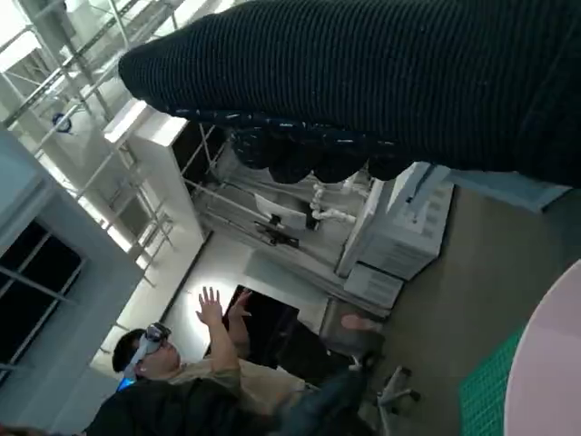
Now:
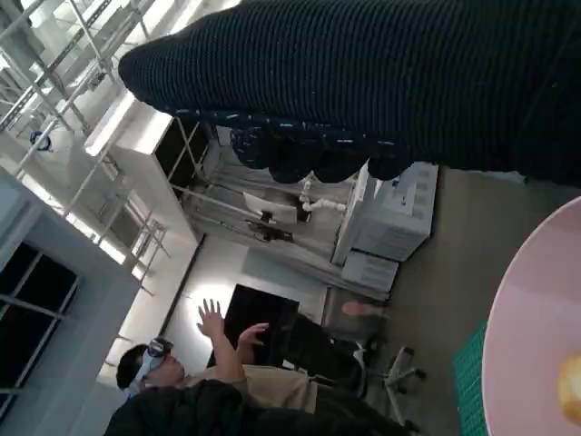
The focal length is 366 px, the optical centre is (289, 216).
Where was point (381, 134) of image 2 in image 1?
on the gripper
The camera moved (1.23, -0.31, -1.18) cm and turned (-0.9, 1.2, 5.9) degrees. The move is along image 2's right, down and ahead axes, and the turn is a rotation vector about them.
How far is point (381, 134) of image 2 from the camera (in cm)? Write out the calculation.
Same point in image 1: it moves with the camera, so can't triangulate
Estimated depth ~ 8.8 cm
